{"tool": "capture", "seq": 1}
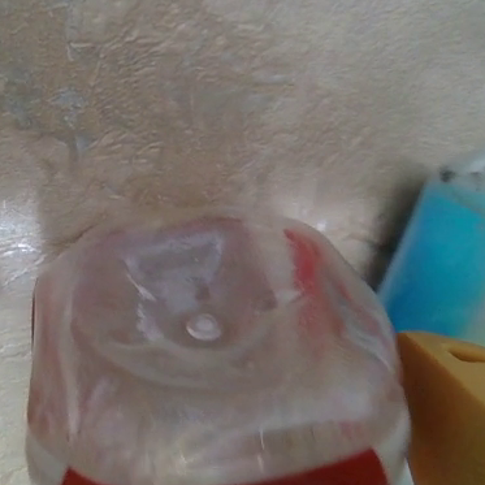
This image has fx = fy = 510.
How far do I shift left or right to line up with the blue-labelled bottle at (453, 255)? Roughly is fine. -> 0.07 m to the right
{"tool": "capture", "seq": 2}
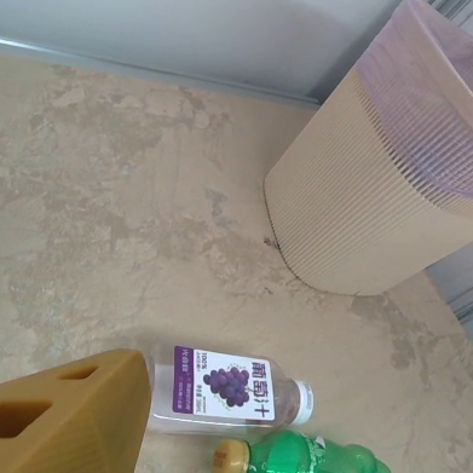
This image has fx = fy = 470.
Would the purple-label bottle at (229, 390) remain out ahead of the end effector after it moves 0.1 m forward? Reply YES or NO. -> YES
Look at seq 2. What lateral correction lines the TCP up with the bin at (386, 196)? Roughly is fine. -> 0.08 m to the right
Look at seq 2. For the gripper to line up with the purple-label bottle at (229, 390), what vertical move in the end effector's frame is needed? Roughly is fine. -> 0.24 m down
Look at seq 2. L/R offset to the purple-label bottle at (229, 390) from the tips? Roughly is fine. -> 0.07 m to the left
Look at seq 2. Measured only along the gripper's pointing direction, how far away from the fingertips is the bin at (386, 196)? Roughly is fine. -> about 0.36 m
